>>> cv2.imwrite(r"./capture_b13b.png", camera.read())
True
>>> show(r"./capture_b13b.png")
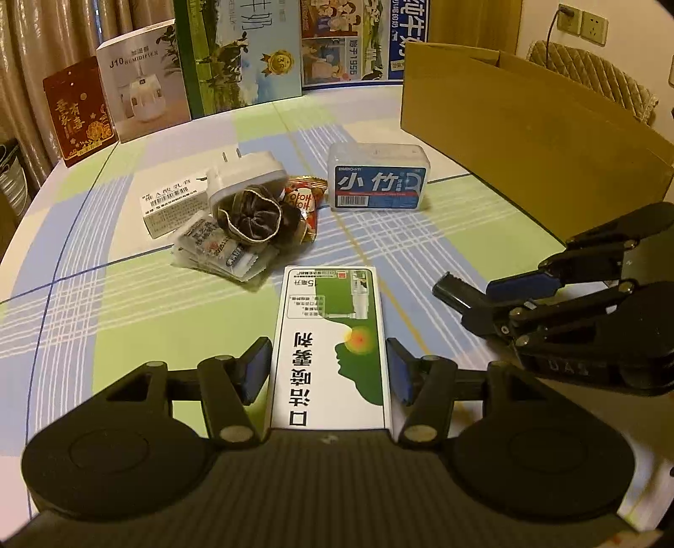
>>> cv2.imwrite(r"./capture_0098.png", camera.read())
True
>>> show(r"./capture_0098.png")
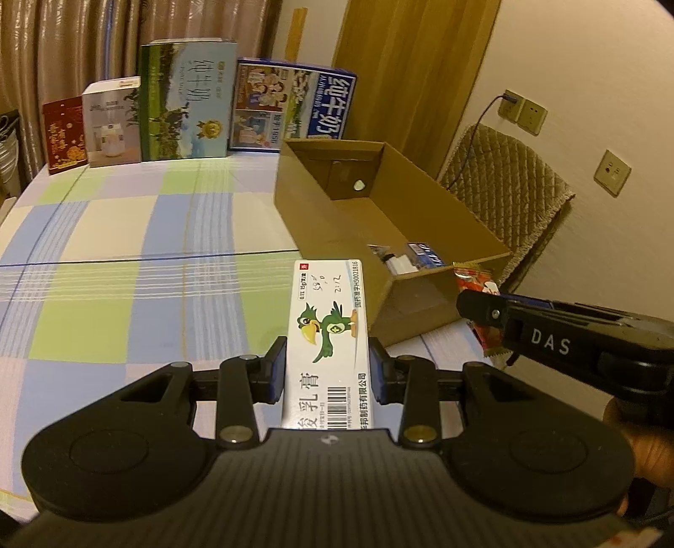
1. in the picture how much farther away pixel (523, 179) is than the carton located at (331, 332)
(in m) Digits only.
0.561
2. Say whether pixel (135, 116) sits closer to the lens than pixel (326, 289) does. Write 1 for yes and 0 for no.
0
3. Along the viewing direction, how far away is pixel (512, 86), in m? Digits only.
0.723
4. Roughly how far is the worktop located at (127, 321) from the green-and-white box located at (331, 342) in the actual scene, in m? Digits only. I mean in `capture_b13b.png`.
0.159
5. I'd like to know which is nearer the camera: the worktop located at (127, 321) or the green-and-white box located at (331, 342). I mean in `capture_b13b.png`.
green-and-white box
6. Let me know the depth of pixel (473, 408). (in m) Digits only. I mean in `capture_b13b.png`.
0.151
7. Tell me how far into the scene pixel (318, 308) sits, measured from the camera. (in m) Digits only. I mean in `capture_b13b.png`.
0.158
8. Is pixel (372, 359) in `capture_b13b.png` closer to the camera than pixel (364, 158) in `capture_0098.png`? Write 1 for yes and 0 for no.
1
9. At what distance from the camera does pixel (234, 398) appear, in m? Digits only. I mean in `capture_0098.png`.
0.075
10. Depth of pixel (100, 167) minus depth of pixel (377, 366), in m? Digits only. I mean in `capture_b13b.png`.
0.233
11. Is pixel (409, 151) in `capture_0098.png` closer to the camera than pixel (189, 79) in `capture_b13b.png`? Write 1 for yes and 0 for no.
0
